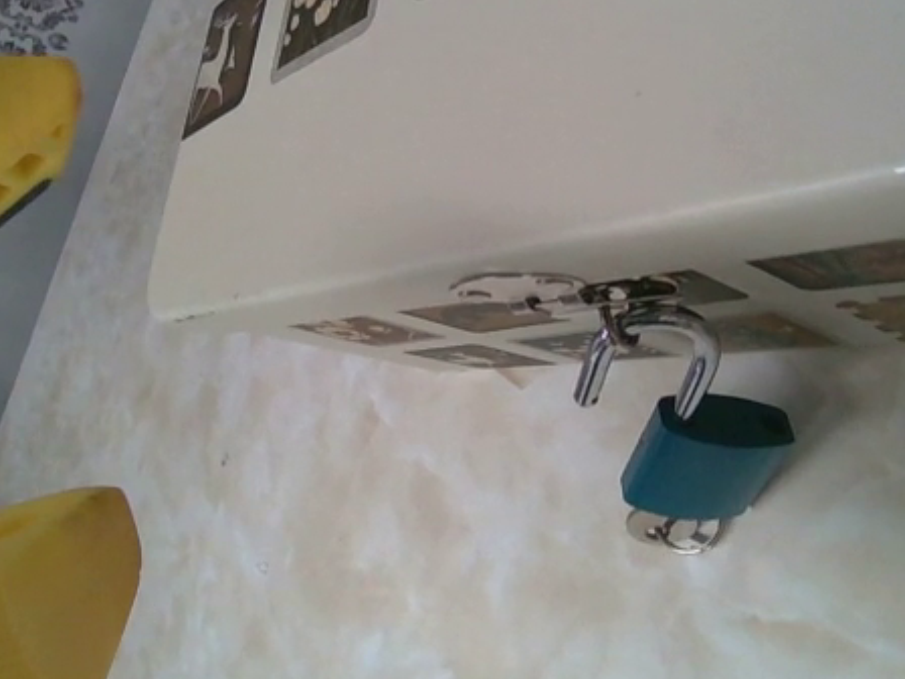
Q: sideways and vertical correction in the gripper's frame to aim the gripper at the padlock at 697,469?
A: 2.9 centimeters to the right / 2.4 centimeters down.
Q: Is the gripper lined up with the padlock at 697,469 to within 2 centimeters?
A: Nope.
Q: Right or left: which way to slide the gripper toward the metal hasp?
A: Right.
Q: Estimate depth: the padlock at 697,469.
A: 13.6 centimeters.
